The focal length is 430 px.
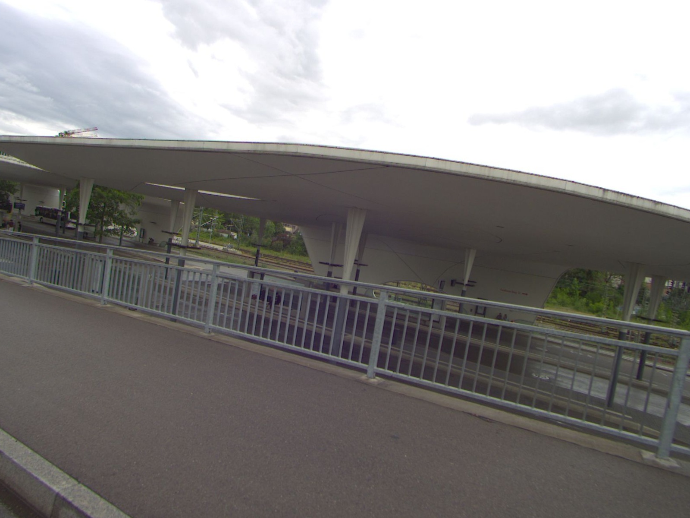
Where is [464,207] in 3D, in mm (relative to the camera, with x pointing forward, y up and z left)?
(12710, 1438, -3482)

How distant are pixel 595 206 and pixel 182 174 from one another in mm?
13803

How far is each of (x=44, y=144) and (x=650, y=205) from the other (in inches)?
869

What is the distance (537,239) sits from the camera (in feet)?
55.1

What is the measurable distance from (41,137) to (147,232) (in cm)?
5528

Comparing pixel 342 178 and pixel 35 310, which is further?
pixel 342 178

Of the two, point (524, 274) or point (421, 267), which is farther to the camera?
point (421, 267)

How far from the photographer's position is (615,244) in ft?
48.8

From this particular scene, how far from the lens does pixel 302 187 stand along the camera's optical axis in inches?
545

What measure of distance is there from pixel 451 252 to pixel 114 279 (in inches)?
1606

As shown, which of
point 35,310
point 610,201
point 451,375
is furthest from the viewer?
point 451,375

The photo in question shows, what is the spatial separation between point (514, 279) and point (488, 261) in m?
2.86

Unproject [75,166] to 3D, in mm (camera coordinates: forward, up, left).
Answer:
(20274, 4350, 13230)

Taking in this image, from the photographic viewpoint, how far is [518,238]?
691 inches

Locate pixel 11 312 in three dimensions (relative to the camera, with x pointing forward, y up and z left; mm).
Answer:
(5842, -736, 4802)

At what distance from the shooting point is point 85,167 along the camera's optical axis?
1976 cm

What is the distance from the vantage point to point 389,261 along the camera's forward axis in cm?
4867

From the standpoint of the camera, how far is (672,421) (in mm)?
20325

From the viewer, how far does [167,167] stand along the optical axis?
15863mm

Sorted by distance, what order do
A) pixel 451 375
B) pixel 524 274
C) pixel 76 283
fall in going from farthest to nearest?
1. pixel 524 274
2. pixel 451 375
3. pixel 76 283

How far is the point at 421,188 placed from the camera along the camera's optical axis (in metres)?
11.9

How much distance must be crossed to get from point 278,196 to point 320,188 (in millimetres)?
3351
